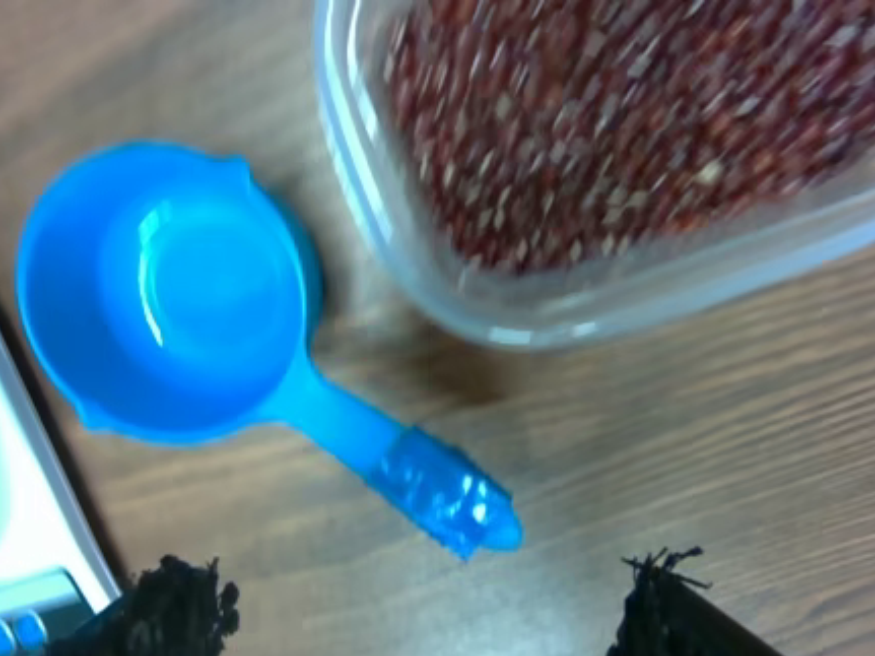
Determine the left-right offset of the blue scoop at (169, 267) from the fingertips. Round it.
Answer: 4 inches to the left
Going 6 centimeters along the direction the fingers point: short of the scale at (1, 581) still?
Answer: yep
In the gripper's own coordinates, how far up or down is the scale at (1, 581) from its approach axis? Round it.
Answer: 4 inches down
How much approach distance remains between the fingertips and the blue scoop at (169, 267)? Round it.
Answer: 6 inches
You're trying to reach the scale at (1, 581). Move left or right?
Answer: left
